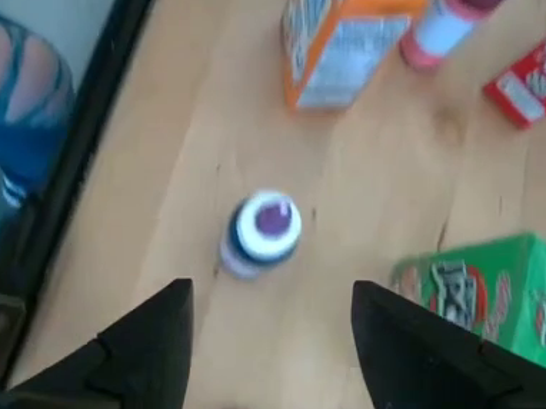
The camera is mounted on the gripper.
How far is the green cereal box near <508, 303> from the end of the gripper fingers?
12.9 centimeters

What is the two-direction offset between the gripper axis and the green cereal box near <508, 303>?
right by 10.1 centimeters, down by 4.2 centimeters

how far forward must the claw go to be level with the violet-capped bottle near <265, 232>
9.0 centimeters

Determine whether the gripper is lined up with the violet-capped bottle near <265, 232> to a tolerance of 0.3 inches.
no

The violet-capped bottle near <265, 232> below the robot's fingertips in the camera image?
no

